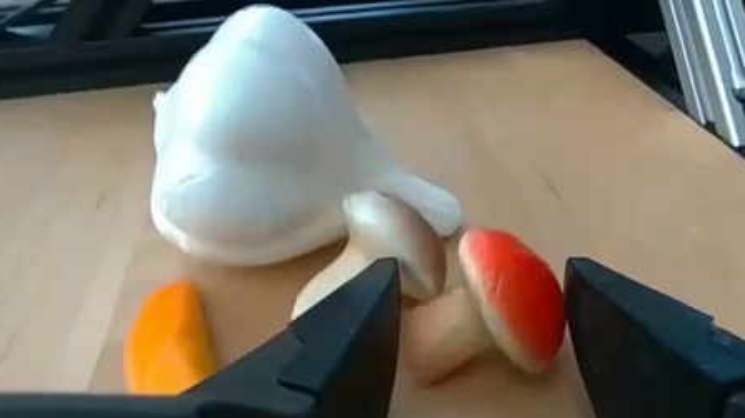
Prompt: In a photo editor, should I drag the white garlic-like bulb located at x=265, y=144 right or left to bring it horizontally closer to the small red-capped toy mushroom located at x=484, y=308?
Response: right

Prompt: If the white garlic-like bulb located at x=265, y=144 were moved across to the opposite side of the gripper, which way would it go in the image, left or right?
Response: right

